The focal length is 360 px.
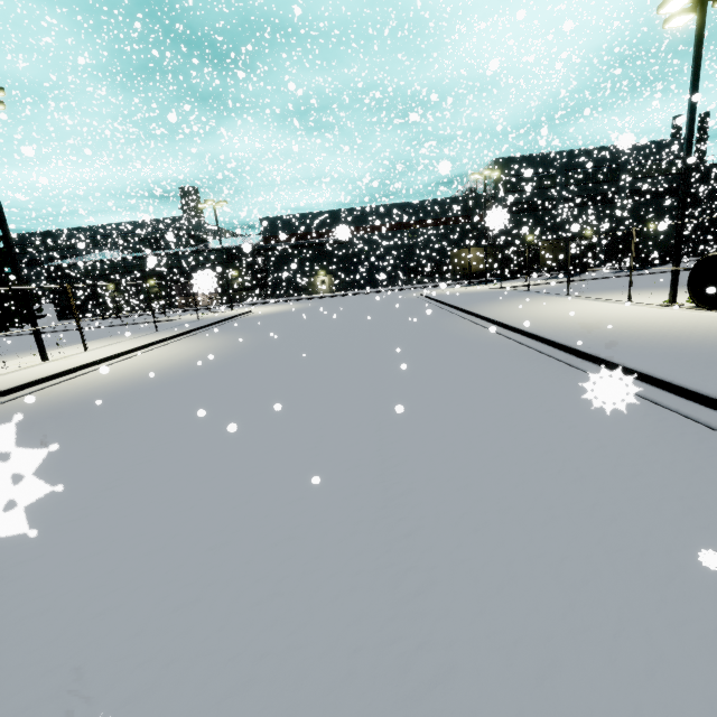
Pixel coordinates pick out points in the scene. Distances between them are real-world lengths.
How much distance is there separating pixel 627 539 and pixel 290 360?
31.8 feet

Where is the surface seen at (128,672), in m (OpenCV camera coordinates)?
(-1.56, 2.13, 2.43)

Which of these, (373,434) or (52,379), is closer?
(373,434)

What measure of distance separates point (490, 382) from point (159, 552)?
6335 millimetres

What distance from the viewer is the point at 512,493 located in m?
3.87

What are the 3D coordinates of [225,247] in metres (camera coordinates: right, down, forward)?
(-18.21, -15.29, 49.19)

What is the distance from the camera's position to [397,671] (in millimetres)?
2273

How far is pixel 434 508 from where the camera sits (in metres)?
3.75

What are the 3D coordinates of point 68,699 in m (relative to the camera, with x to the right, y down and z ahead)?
(-1.85, 2.18, 2.29)

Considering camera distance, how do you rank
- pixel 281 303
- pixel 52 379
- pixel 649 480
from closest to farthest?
pixel 649 480, pixel 52 379, pixel 281 303

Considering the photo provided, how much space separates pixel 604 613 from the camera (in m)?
2.49

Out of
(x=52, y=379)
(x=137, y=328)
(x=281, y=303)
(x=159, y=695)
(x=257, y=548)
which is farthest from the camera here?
(x=281, y=303)

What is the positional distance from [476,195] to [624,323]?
4134cm

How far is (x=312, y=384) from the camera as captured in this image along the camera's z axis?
861 centimetres

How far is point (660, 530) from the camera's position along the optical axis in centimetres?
317

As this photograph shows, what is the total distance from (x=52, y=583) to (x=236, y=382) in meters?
6.42

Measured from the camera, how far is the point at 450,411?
6203 millimetres

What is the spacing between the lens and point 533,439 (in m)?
4.95

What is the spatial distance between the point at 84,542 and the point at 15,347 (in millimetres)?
26351

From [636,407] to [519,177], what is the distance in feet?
167

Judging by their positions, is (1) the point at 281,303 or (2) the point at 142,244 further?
(2) the point at 142,244

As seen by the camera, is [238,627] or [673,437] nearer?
[238,627]

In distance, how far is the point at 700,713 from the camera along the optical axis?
1.92m
